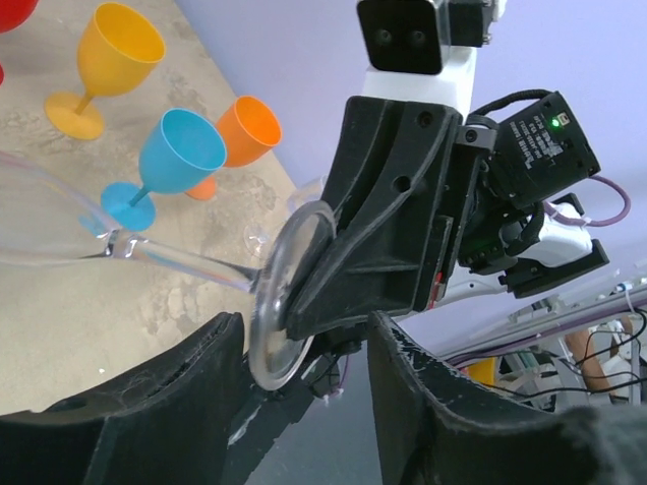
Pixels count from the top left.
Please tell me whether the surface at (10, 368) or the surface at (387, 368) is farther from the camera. the surface at (10, 368)
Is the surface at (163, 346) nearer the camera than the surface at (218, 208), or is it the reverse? the surface at (163, 346)
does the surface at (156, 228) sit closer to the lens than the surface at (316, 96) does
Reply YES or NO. YES
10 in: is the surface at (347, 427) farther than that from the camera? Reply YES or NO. YES
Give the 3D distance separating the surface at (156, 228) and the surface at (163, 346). approximately 7 in
